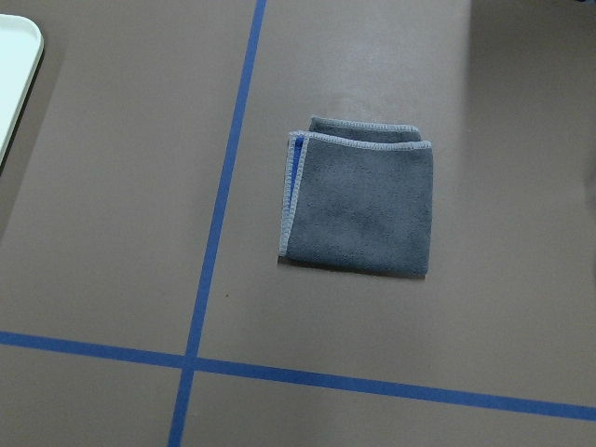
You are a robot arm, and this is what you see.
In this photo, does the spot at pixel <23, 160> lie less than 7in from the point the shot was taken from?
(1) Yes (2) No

2

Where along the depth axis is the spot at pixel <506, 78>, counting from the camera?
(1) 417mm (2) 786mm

1

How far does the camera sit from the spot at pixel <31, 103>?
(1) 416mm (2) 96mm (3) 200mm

1

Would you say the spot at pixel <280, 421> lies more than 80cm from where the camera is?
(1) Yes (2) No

2

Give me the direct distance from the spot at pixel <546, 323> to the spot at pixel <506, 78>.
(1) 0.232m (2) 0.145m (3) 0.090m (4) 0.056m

1

